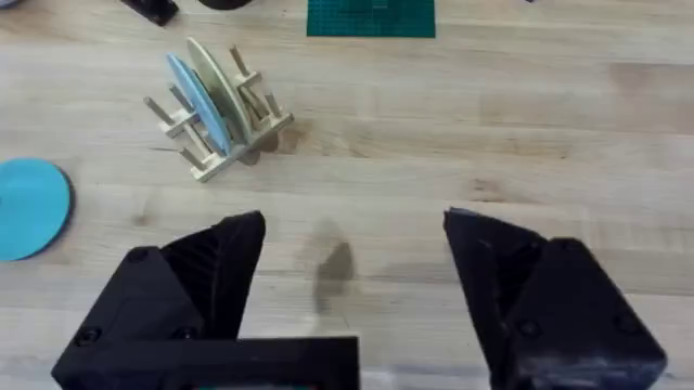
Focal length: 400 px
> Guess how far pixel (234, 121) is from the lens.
38.8 cm
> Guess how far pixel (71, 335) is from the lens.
40.8 cm
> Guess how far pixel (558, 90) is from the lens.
47.1 cm
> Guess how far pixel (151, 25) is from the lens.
50.0 cm
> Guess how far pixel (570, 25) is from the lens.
49.4 cm
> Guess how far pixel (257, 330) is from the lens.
40.8 cm
